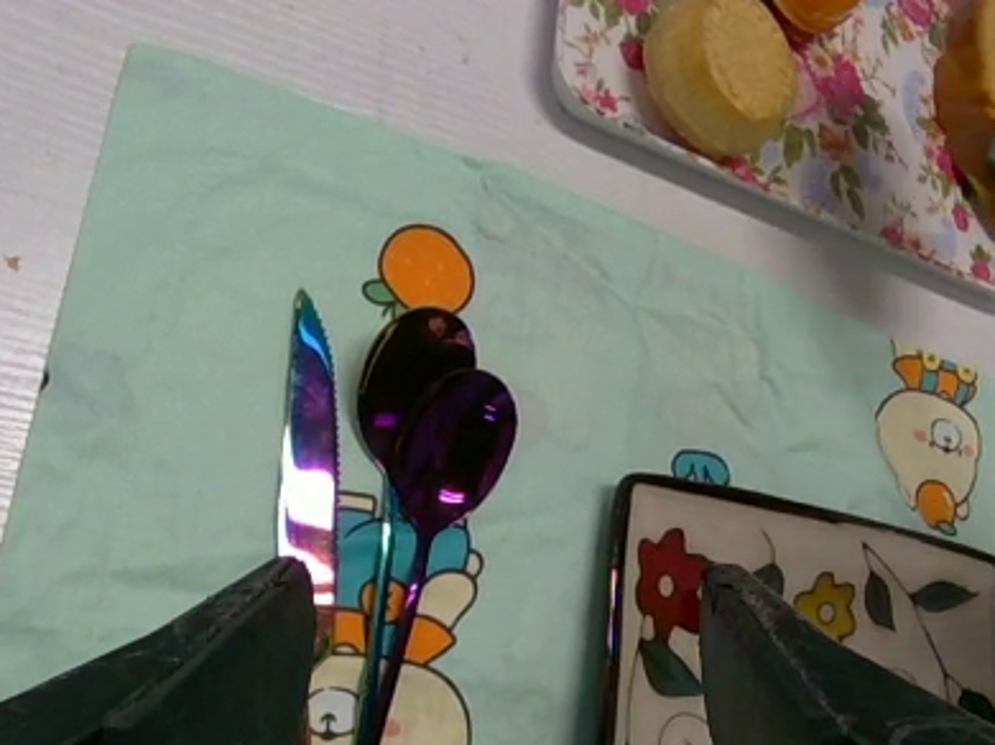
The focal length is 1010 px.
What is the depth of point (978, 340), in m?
0.50
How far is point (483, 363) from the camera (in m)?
0.36
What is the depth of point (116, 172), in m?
0.30
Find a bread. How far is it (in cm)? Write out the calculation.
Position in the image: (720, 65)
Opposite edges: (656, 104), (783, 40)
Apparent size = sqrt((783 - 656)^2 + (104 - 40)^2) = 142 px
Physical size ≈ 5.9 cm
Depth = focal length * physical size / apparent size = 1010 * 5.9 / 142 = 42.0 cm
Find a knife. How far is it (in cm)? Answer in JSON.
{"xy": [307, 501], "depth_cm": 31.8}
